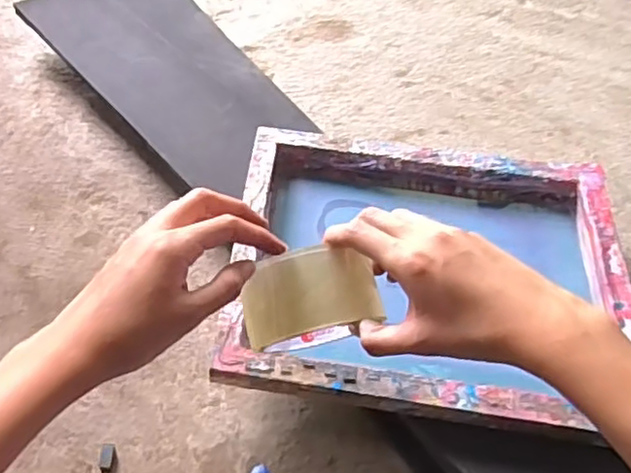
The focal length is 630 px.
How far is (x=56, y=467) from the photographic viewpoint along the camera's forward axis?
2.193 feet

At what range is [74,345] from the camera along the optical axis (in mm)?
294

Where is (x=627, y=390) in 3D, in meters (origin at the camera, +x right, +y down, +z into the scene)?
(0.140, 0.069, 0.312)

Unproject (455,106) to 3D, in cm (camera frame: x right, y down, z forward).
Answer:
(22.5, -21.4, 103.9)

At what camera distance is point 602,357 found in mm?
320

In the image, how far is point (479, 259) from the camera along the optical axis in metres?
0.35

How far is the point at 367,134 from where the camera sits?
3.280ft

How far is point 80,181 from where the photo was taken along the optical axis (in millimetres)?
891

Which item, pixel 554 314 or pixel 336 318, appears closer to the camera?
pixel 554 314

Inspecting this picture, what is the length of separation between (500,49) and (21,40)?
0.86 m

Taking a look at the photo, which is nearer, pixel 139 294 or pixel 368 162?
pixel 139 294

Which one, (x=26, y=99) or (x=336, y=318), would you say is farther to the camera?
(x=26, y=99)

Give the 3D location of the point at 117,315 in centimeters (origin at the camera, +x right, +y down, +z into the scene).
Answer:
(-9.9, 3.9, 30.7)

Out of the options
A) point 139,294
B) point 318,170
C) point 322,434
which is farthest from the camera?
point 318,170

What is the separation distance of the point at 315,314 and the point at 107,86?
659mm

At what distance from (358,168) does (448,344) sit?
1.708 ft

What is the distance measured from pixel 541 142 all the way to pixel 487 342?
74.6cm

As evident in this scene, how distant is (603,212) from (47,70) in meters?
0.86

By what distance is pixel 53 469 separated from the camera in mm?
667

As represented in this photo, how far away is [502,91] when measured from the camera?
107.5 cm

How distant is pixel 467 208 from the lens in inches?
33.72

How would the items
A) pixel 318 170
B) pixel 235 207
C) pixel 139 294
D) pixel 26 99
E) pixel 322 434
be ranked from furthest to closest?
pixel 26 99, pixel 318 170, pixel 322 434, pixel 235 207, pixel 139 294

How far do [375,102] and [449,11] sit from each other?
301 millimetres
